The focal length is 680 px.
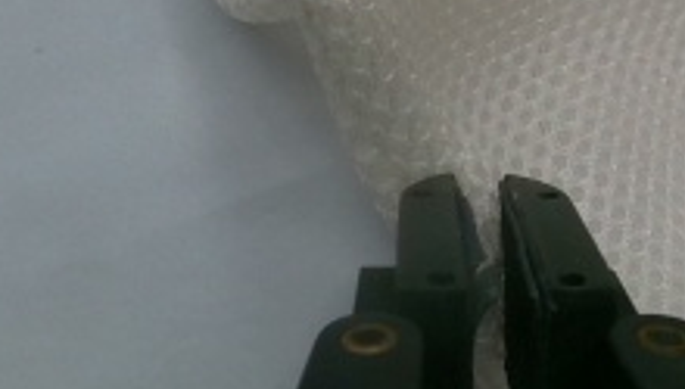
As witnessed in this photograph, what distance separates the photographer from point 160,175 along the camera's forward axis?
129 mm

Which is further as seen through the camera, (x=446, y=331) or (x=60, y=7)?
(x=60, y=7)

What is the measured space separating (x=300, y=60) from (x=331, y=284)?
0.042 m

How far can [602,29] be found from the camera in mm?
141

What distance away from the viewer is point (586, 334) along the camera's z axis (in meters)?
0.072

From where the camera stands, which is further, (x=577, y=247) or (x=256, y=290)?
(x=256, y=290)

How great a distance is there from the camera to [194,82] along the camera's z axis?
0.136 metres

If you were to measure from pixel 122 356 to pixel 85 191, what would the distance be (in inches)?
1.21

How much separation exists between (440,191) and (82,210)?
67 mm

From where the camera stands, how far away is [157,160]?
130 millimetres

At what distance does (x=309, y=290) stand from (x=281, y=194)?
18 mm

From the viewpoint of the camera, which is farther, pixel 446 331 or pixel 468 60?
pixel 468 60

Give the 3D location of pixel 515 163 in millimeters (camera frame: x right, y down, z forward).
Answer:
(32, -6, 122)

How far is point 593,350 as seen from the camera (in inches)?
2.86

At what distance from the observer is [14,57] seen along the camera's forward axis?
5.32 inches

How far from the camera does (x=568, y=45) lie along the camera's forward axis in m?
0.136

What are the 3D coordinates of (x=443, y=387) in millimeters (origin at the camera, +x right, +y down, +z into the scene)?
(12, 22, 77)

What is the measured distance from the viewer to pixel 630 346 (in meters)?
0.066

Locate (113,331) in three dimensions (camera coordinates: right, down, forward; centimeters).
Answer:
(-3.8, 2.3, 11.9)

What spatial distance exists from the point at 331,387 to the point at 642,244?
3.41 inches

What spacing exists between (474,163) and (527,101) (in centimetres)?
2.2
